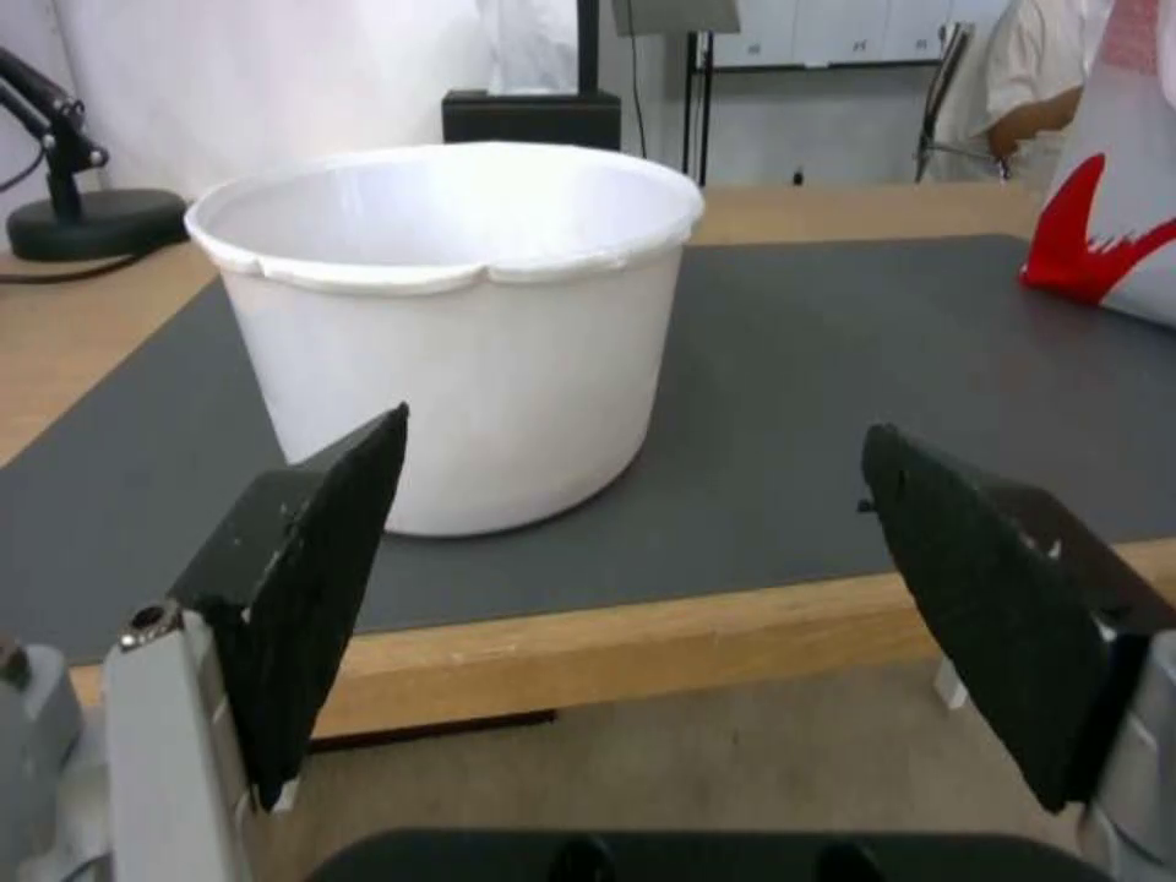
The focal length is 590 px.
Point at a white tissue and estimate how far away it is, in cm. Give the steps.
Location: (533, 41)
Edge pixels: (490, 47), (577, 47)
Span in pixels = 577 - 490 = 87 px
True span: about 9.9 cm
Depth = focal length * true span / span in pixels = 590 * 9.9 / 87 = 67.1 cm
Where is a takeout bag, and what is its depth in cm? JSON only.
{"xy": [1104, 240], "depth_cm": 43.3}
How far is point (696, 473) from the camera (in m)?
0.287
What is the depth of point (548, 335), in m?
0.210
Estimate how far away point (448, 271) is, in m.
0.188
